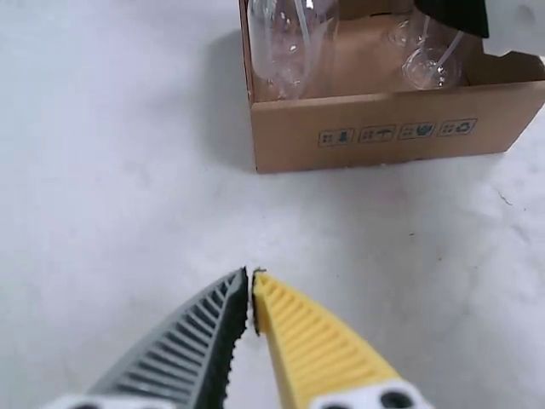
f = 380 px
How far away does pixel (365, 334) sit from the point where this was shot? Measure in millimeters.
Roughly 181mm.

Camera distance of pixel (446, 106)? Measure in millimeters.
The camera is 198mm from pixel (446, 106).

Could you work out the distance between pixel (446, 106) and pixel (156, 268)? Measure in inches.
6.8in or so.

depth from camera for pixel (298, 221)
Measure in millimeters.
215mm from the camera.

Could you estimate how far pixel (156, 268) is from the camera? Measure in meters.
That's 0.202m.

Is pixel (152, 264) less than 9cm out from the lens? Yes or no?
no

